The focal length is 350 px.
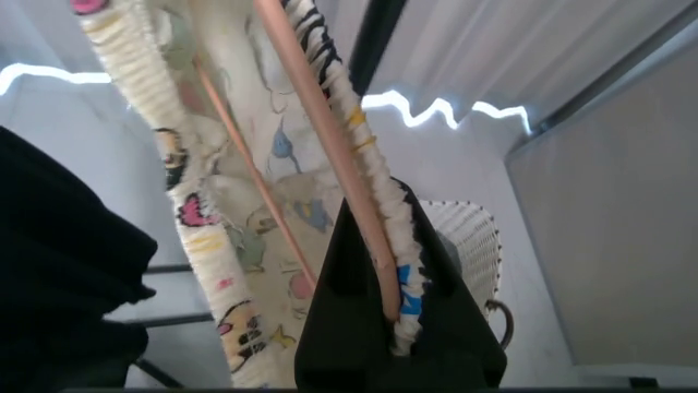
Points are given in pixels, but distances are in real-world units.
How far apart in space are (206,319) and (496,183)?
1.132 metres

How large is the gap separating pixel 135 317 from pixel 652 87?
61.07 inches

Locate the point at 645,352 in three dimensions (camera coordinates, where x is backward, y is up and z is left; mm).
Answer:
(-979, -440, -834)

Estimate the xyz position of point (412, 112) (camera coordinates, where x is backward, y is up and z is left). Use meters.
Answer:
(-1.405, 0.329, -0.258)

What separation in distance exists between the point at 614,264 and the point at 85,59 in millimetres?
1799

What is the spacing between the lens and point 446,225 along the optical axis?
887 mm

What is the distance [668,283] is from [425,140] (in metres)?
0.842

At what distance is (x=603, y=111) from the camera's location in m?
1.081

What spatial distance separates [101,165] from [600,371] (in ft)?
5.510

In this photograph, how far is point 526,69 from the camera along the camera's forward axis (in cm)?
128.0

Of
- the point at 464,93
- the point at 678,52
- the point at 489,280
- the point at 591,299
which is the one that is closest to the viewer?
the point at 489,280

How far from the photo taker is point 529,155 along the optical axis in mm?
1335

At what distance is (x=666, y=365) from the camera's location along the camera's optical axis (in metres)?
0.932

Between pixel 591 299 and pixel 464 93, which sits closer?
pixel 591 299

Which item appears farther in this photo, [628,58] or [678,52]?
[628,58]

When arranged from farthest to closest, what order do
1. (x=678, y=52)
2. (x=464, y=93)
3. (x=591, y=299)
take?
(x=464, y=93) > (x=591, y=299) > (x=678, y=52)

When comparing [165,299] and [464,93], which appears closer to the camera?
[165,299]

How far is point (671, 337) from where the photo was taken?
0.923 meters

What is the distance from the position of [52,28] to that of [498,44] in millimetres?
1392

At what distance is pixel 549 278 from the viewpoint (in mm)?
1256

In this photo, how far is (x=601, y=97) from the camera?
1.091 metres

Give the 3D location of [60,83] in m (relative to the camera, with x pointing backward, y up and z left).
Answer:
(-1.134, 0.365, 0.938)

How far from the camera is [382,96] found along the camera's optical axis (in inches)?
53.90
